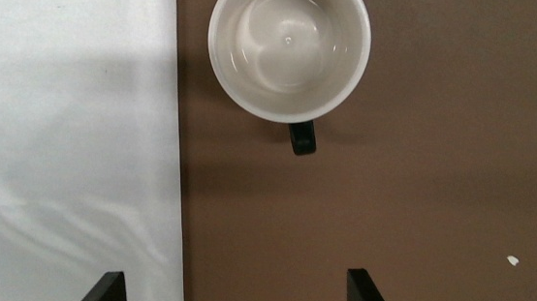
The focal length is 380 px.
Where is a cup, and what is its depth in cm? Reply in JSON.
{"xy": [289, 31], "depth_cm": 29.8}
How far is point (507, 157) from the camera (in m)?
0.312
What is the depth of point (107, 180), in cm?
34.3
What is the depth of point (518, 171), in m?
0.315
